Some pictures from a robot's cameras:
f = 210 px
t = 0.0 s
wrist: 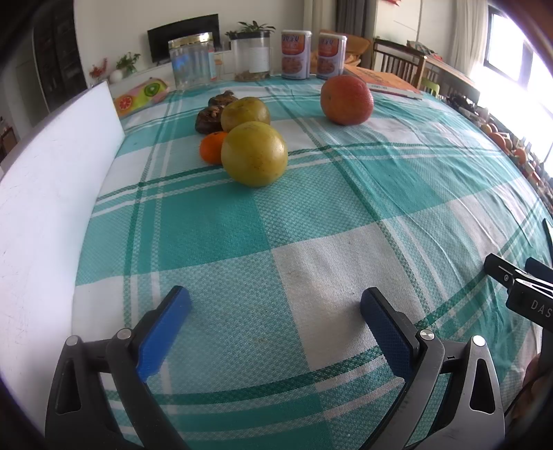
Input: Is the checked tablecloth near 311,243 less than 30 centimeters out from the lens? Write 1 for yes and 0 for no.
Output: 1
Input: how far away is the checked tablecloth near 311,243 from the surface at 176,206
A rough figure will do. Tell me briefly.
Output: The distance is about 11 centimeters.
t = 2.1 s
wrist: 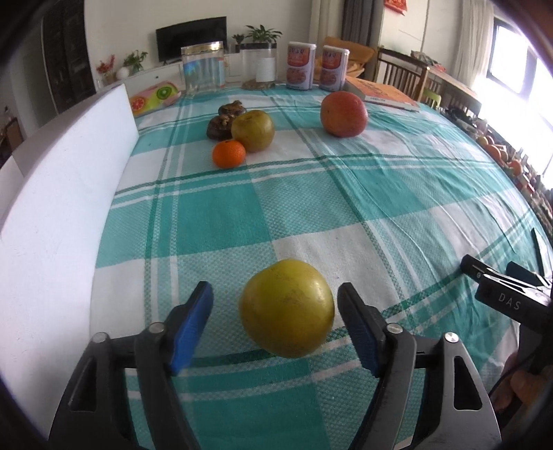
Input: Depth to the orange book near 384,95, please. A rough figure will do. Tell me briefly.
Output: It's 41 centimeters away.
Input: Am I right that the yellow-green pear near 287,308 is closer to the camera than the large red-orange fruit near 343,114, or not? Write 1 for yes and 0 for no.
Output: 1
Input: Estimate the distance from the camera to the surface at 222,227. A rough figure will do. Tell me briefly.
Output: 17 centimeters or so.
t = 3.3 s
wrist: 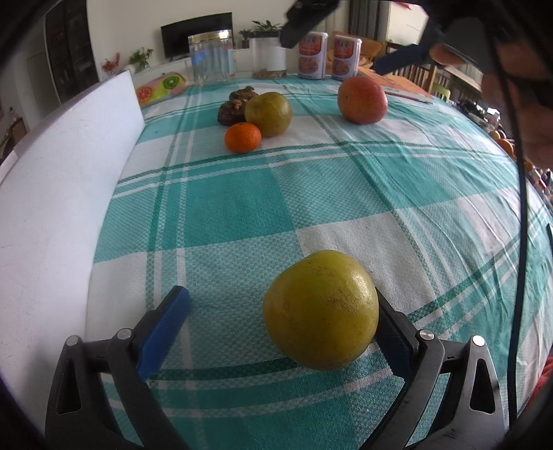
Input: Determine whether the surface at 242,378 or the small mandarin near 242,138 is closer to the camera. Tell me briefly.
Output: The surface at 242,378 is closest.
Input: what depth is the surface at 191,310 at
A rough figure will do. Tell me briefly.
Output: The surface at 191,310 sits about 11 centimeters away.
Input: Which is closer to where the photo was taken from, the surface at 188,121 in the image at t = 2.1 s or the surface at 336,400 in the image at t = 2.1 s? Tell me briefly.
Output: The surface at 336,400 in the image at t = 2.1 s.
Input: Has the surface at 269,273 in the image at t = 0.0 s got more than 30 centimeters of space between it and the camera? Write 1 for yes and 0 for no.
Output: 0
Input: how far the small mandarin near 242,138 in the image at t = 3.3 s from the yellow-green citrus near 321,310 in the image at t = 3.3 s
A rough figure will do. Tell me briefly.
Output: They're about 17 centimeters apart.
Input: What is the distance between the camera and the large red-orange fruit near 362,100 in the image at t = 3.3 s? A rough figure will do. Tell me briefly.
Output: It's 21 centimeters away.
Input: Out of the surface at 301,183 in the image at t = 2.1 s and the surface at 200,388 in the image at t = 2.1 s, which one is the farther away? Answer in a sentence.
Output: I think the surface at 301,183 in the image at t = 2.1 s.
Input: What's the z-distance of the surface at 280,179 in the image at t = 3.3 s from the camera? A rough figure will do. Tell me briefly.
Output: I'd say 17 centimeters.
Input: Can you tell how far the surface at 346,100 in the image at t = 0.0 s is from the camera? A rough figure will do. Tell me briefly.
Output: Looks like 20 centimeters.
